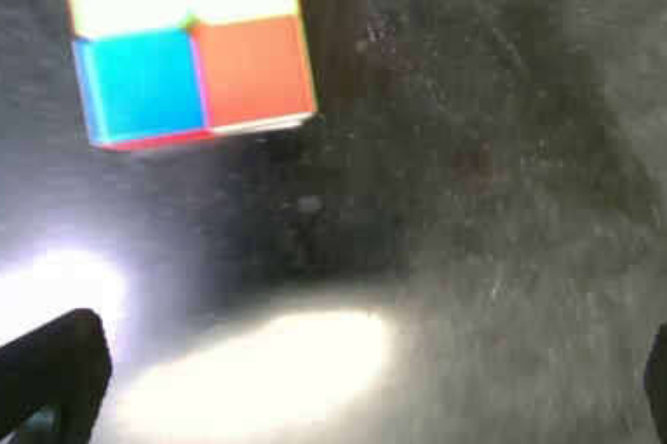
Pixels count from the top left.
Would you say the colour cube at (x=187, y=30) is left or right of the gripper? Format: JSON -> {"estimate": "left"}
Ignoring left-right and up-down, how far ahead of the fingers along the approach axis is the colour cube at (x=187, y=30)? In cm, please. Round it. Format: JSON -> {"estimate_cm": 5}
